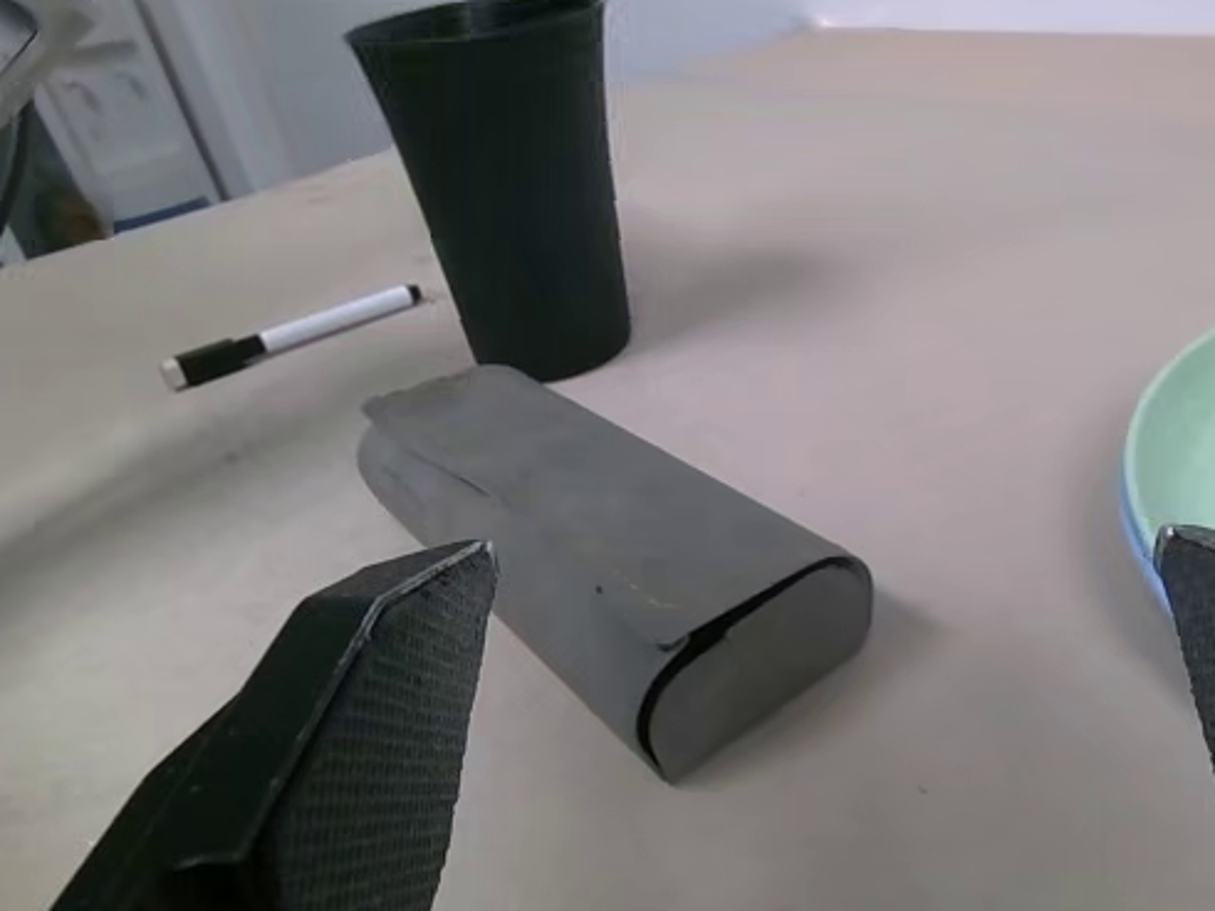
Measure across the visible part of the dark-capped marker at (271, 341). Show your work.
True size ≈ 10.9 cm
Edge pixels: (167, 379), (418, 289)
Size in pixels = √((418 - 167)² + (379 - 289)²) = 267 px
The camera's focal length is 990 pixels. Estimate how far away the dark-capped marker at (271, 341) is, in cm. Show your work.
Depth = focal length × true size / size in pixels = 990 × 10.9 / 267 = 40.4 cm
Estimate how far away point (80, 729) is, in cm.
23.9
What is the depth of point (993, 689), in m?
0.202
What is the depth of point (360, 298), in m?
0.433
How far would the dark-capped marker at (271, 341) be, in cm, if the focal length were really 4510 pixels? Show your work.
Depth = focal length × true size / size in pixels = 4510 × 10.9 / 267 = 184.1 cm
